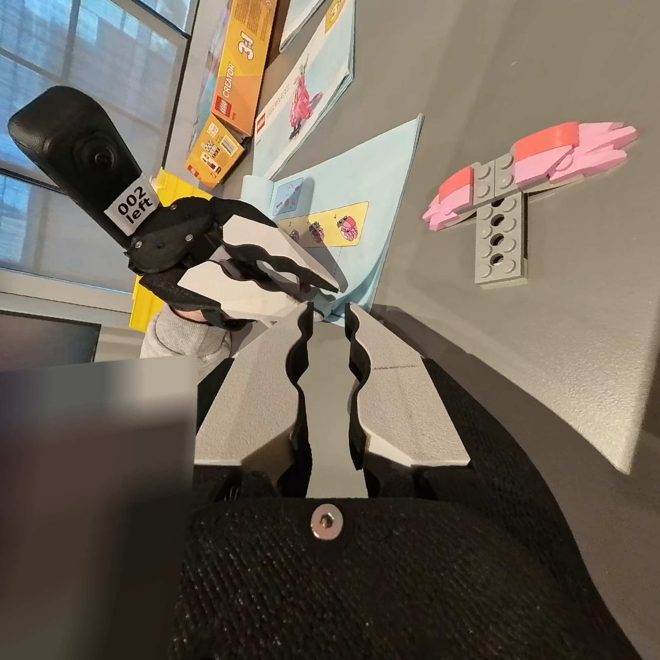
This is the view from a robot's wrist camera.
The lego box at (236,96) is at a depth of 40 centimeters.
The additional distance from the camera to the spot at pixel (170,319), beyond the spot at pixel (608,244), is 20 centimeters.
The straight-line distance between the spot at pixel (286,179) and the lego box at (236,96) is 23 centimeters.
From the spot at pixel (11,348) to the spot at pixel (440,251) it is 173 centimeters.
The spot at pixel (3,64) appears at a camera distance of 192 centimeters.
